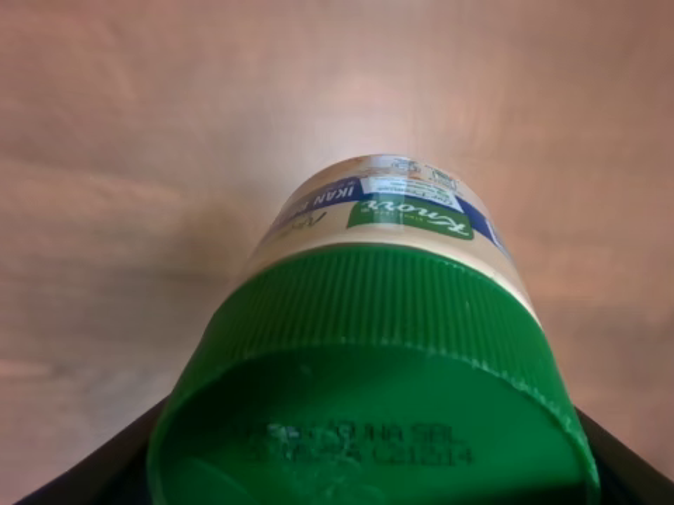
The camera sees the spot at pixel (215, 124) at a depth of 42.3 cm.
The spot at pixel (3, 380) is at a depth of 39.8 cm.
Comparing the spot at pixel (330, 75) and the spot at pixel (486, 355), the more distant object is the spot at pixel (330, 75).
